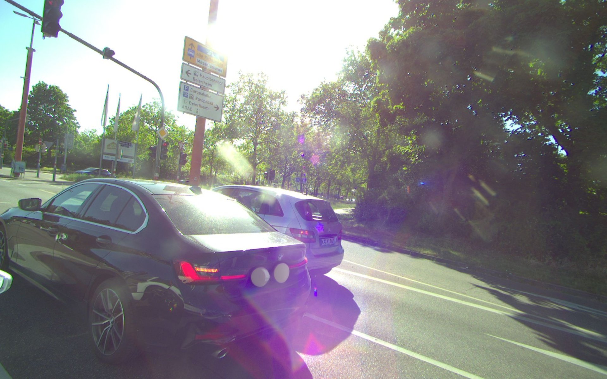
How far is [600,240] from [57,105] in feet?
228

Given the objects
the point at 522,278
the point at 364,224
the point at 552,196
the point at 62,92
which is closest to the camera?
the point at 522,278

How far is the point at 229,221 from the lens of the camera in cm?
291

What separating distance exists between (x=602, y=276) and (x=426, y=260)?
16.6 feet

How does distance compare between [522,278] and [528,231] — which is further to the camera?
[528,231]

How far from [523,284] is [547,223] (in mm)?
3877

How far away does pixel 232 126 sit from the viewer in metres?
34.3

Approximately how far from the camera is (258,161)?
126 feet

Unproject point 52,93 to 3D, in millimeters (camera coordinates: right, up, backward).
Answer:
(-43586, 17393, -53872)

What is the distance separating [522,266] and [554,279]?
144cm

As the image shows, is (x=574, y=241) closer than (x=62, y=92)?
Yes

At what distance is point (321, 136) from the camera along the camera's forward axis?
29826 millimetres

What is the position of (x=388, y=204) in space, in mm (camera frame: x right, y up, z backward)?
(4274, -340, -15888)

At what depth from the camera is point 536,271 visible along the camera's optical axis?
32.4 ft

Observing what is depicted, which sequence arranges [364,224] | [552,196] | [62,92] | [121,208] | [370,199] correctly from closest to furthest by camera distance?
[121,208] < [552,196] < [364,224] < [370,199] < [62,92]

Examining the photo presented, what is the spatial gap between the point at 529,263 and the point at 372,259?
19.0 feet

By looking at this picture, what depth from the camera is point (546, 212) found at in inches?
479

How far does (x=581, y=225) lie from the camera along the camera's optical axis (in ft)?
38.3

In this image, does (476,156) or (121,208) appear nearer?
(121,208)

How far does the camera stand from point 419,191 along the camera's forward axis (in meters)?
17.1

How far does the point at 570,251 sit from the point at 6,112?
250 ft

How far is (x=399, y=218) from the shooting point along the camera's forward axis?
15360 mm

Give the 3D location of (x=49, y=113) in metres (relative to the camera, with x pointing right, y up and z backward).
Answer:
(-42.93, 13.64, -52.53)
